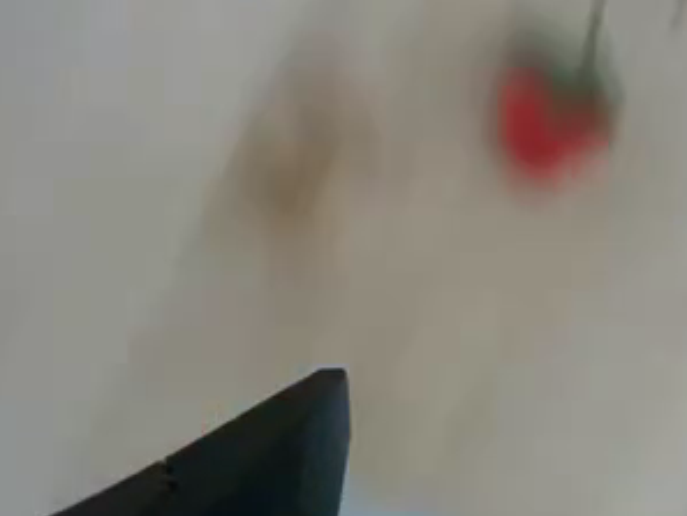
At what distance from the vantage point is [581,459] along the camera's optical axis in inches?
9.67

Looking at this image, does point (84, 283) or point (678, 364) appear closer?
point (84, 283)

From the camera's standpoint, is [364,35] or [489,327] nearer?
[364,35]

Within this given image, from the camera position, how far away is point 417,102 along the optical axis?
0.210 metres

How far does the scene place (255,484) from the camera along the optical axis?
0.246 ft

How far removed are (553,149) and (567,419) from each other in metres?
0.096

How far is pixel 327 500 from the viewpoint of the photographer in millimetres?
95

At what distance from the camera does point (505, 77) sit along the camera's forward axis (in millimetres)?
211

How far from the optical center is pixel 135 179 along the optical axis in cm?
20.6

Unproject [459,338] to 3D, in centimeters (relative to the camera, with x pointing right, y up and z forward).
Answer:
(3.6, -2.5, 22.9)

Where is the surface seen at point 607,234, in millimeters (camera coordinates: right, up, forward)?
(83, 7, 226)

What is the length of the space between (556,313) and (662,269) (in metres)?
0.039

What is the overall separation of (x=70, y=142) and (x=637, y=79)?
15.8 centimetres

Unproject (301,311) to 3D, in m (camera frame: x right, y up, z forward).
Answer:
(-0.011, -0.015, 0.220)

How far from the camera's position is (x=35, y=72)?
0.197 meters

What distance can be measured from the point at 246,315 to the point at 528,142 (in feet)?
0.305

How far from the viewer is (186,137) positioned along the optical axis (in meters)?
0.205

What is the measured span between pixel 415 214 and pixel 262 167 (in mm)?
45

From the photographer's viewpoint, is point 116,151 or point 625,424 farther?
point 625,424

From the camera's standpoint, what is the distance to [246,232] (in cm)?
21.3

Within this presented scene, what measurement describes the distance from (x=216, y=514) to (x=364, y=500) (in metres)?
0.180
